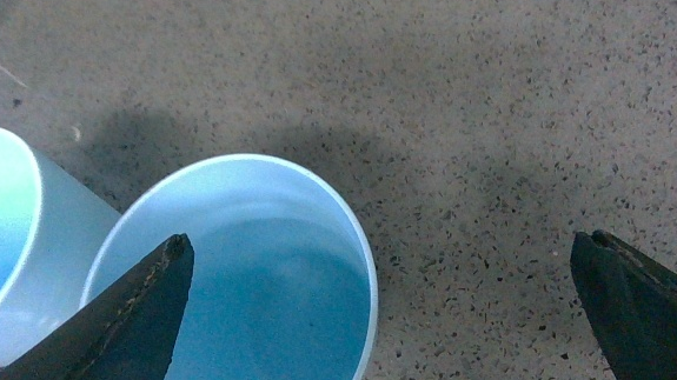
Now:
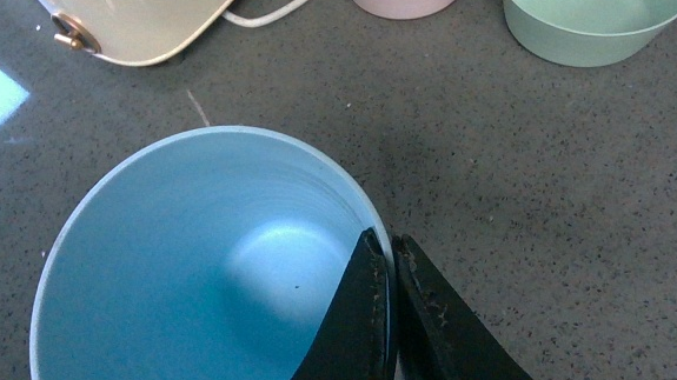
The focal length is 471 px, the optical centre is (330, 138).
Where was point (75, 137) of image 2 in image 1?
out of view
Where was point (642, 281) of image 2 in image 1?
[450, 138]
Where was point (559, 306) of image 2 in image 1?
[362, 188]
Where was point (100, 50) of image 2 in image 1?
out of view
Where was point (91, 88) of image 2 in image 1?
out of view
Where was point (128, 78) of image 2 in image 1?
out of view
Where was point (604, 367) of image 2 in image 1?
[413, 242]
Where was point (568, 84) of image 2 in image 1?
out of view
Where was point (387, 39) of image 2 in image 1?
out of view
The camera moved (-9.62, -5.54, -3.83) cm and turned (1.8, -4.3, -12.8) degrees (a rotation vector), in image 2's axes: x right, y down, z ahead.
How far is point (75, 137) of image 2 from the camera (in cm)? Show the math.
In image 1: out of view, so can't triangulate
Estimated depth ≈ 36.0 cm
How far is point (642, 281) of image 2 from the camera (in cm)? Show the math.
In image 1: (450, 138)
Lens distortion: small
Without the rotation = (450, 138) rotated by (-1.8, 4.3, 12.8) degrees = (484, 184)
Shift in x = 484 − 642 = -158 px
Pixels from centre = 484 − 330 = 154 px
Depth = (focal length × move right − pixels from centre × move ahead) / shift = (471 × (-9.62) − 154 × (-3.83)) / (-158) = (-4531.02 − (-589.82)) / (-158) = -3941.2 / (-158) = 24.9 cm
